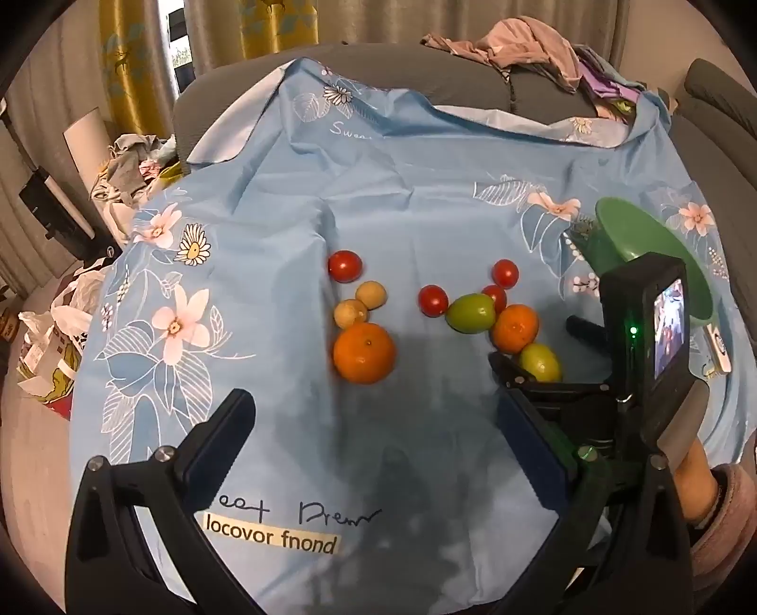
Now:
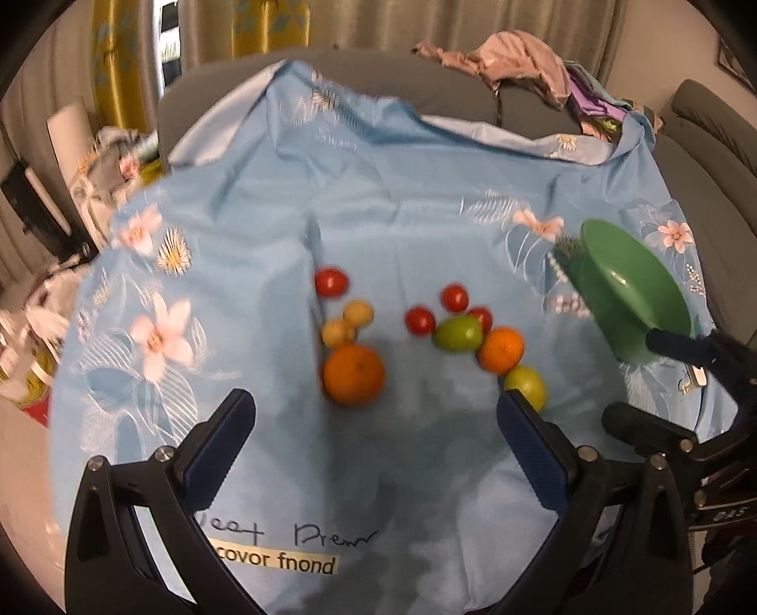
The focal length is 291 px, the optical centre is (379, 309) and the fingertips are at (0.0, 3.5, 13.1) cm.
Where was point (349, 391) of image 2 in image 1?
[358, 368]
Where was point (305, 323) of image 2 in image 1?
[317, 305]
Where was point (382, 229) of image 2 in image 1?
[396, 214]
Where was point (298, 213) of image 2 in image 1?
[312, 201]
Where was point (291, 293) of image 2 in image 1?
[303, 277]
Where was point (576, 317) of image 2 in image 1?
[594, 296]
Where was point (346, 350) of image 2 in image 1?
[356, 328]
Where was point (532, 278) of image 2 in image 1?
[549, 259]
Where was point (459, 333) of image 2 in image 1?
[472, 312]
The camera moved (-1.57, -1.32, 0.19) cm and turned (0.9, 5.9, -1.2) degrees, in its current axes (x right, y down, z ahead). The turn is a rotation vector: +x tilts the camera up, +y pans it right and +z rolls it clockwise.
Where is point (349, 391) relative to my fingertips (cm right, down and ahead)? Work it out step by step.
Same point in image 1: (358, 368)
Lens distortion: small
With the camera's turn undone = (358, 368) rotated by (-0.9, -5.9, 1.2) degrees = (326, 373)
Parallax in x = 326 - 349 = -23 px
Pixels from centre = 326 - 379 = -53 px
Depth = (focal length * move right - pixels from centre * move ahead) / parallax = (291 * (-1.57) - (-53) * 0.19) / (-23) = (-456.87 - (-10.07)) / (-23) = -446.8 / (-23) = 19.4 cm
Right of the camera ≈ -2.1 cm
Down from the camera ≈ 5.6 cm
Offset = (right, down, depth) - fingertips = (-2.1, 5.6, 19.4) - (0.0, 3.5, 13.1) = (-2.1, 2.1, 6.3) cm
Would closing now pinch that exact spot? no
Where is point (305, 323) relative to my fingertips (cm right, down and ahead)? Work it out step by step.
Same point in image 1: (317, 305)
Lens distortion: small
With the camera's turn undone = (317, 305) rotated by (-0.9, -5.9, 1.2) degrees = (285, 308)
Parallax in x = 285 - 305 = -20 px
Pixels from centre = 285 - 379 = -94 px
Depth = (focal length * move right - pixels from centre * move ahead) / parallax = (291 * (-1.57) - (-94) * 0.19) / (-20) = (-456.87 - (-17.86)) / (-20) = -439.01 / (-20) = 22.0 cm
Right of the camera = (x - centre x) * depth / focal length = (305 - 379) * 22.0 / 291 = -5.6 cm
Down from the camera = (y - centre y) * depth / focal length = (323 - 309) * 22.0 / 291 = 1.1 cm
Offset = (right, down, depth) - fingertips = (-5.6, 1.1, 22.0) - (0.0, 3.5, 13.1) = (-5.6, -2.4, 8.9) cm
Would closing now pinch that exact spot? no
